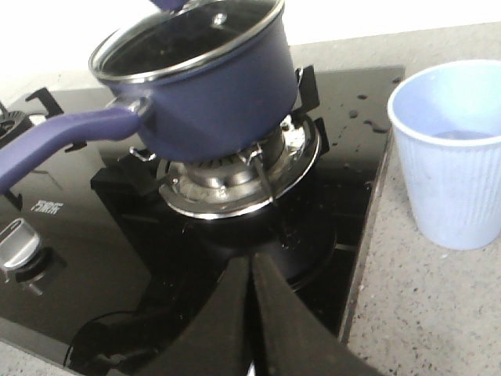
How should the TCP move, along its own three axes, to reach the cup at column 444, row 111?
right by 0.130 m, up by 0.023 m, forward by 0.159 m

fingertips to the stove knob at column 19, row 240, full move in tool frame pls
left by 0.225 m, down by 0.117 m, forward by 0.237 m

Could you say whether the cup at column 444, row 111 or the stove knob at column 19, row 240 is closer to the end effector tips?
cup

